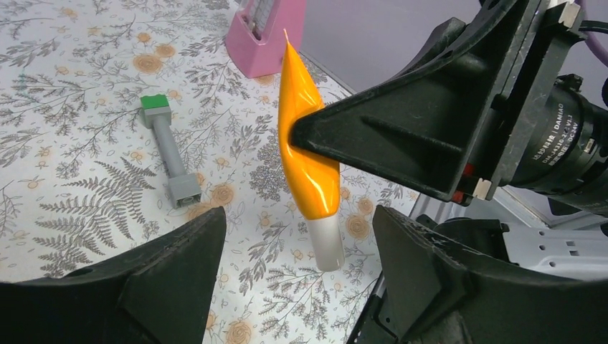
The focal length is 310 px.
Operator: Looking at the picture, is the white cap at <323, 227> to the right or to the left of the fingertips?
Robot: Right.
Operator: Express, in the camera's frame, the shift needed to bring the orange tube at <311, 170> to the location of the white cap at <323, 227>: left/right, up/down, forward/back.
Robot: 6 mm right, then 28 mm down, then 2 mm forward.
